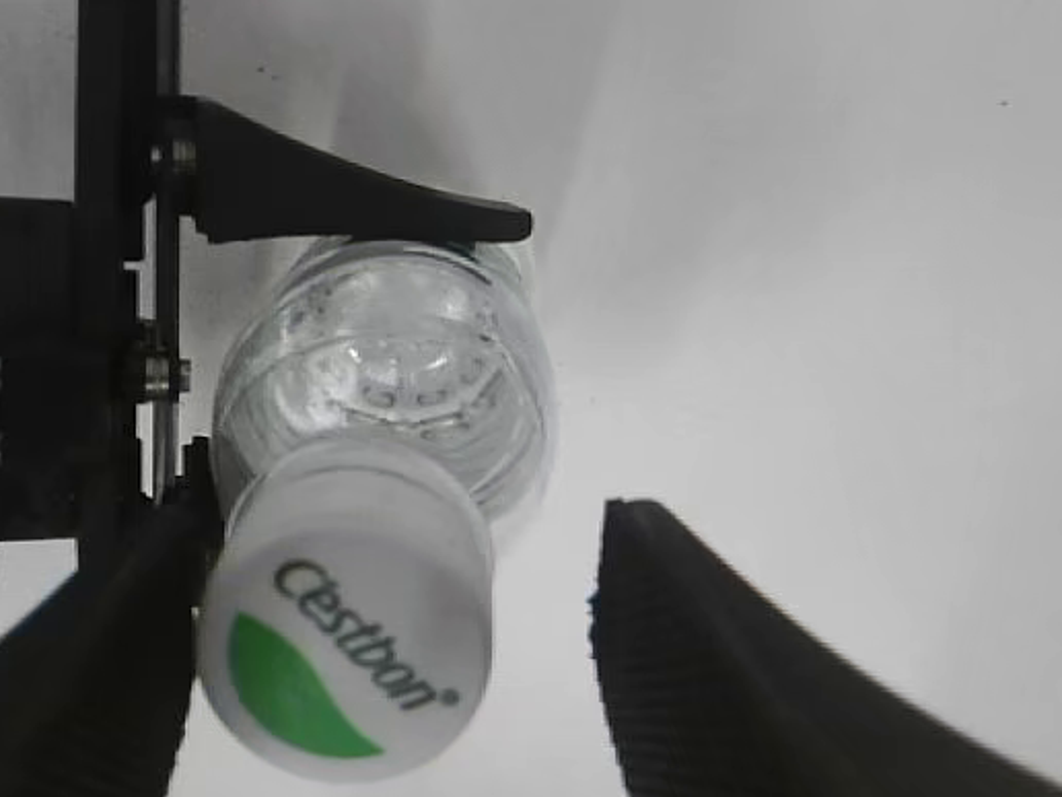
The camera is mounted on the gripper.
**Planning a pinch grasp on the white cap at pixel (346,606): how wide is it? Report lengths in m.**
about 0.030 m

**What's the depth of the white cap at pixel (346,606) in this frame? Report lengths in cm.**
about 10.3 cm

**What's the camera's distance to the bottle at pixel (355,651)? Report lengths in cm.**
about 10.4 cm

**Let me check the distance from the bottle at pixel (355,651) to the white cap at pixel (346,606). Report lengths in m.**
about 0.005 m

